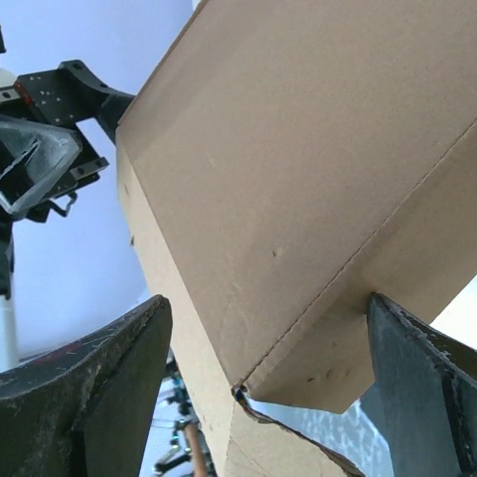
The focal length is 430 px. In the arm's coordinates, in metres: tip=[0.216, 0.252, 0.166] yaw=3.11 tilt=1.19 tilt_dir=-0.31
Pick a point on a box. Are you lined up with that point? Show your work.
Box: pixel (357, 133)
Spot straight below the gripper: (268, 300)
Gap right in the image ≈ -0.018 m, ignoring height (the point only appears right of the landing spot because of the viewpoint)
Gap up in the image ≈ 0.048 m
Image right, in the arm's axes = (cos(yaw), sin(yaw)) = (cos(3.11), sin(3.11)) = (-1.000, 0.032)
Image up, in the arm's axes = (-sin(yaw), cos(yaw)) = (-0.032, -1.000)
Move = gap right × image right + gap up × image up = -0.018 × (-1.000, 0.032) + 0.048 × (-0.032, -1.000) = (0.016, -0.049) m
Target = tip + move = (0.216, 0.252) + (0.016, -0.049) = (0.232, 0.203) m
Distance to move = √(0.016² + (-0.049)²) = 0.052 m
Lined up (within 0.02 m)? 0.052 ≥ 0.02, so no
